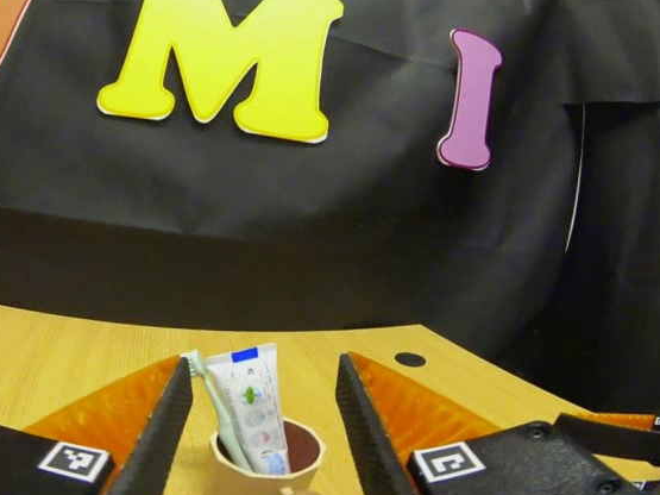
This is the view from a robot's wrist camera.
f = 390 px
So which is further, the spot at pixel column 207, row 116 or the cup seen at column 256, row 488? Return JSON.
Answer:
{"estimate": "spot at pixel column 207, row 116"}
Quick check: how far is the cup seen at column 256, row 488 from the spot at pixel column 372, row 57, in m? Return JSON.
Answer:
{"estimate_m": 0.673}
Quick one: the spot at pixel column 18, row 42 nearer the lens than the spot at pixel column 492, row 162? Return JSON.
Answer:
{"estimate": true}
Work out how far the spot at pixel column 471, row 74 is from the camera's viewpoint. In m, please. Return JSON.
Answer:
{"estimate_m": 0.625}
Say how far the spot at pixel column 207, row 116 is from the spot at pixel column 18, row 42. In m, please. Return JSON.
Answer:
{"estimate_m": 0.333}
In this picture, how far from the camera is the spot at pixel column 372, row 57, in m? Return JSON.
Answer:
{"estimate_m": 0.576}
